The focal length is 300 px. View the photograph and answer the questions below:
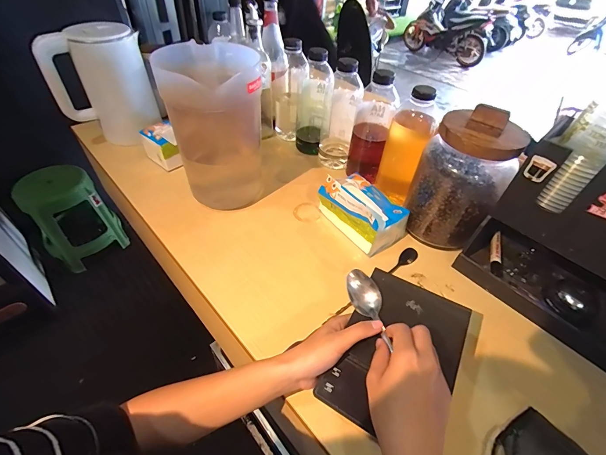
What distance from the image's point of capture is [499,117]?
17.15 inches

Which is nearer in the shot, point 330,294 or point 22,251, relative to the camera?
point 330,294

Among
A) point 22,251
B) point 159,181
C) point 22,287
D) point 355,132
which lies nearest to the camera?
point 355,132

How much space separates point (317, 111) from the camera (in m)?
0.768

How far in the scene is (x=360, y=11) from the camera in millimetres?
1127

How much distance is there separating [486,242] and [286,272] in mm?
371

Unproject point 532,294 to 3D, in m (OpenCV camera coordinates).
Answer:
(0.369, 0.108, 0.484)

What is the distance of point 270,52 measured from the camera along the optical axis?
0.735m

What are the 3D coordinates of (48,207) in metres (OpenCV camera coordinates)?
(-1.196, -0.094, 1.430)

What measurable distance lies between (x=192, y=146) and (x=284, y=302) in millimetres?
329

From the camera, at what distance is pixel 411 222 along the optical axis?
563mm

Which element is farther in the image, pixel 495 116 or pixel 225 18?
pixel 225 18

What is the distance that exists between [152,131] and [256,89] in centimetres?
32.6

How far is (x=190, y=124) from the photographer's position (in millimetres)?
501

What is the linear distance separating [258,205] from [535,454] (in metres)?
0.539

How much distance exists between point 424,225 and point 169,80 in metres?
0.471

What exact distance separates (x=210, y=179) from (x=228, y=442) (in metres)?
1.019

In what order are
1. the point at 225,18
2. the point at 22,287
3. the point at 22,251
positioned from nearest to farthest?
1. the point at 225,18
2. the point at 22,287
3. the point at 22,251

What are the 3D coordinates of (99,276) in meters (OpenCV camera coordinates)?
(-1.145, 0.274, 1.718)

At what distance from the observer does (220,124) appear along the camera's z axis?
500mm

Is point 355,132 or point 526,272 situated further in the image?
point 355,132

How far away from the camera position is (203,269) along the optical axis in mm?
531

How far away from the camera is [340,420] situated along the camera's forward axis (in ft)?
1.194
